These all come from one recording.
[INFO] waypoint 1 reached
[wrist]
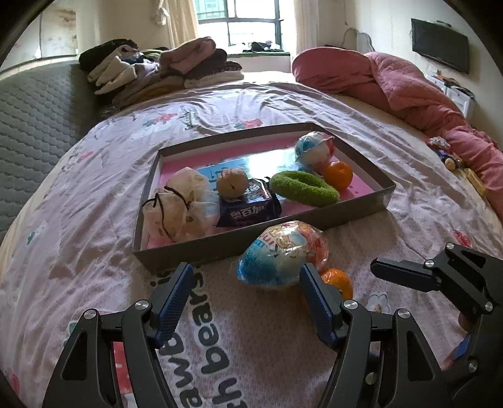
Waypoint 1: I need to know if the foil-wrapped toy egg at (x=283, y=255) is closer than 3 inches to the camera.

no

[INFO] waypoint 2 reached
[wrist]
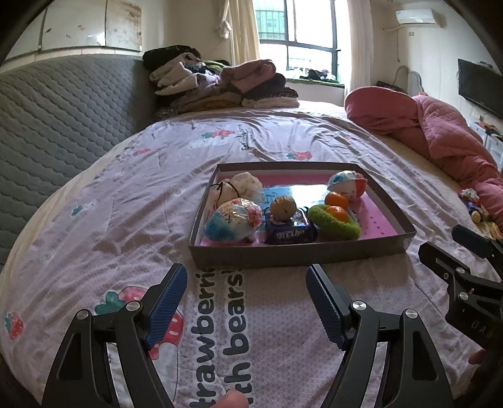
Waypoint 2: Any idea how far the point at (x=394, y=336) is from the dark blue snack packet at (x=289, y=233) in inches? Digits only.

6.8

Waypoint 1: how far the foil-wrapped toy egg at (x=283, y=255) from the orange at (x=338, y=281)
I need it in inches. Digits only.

1.8

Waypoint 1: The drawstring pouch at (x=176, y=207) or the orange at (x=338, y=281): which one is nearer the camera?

orange

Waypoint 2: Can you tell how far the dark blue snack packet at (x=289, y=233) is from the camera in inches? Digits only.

8.8

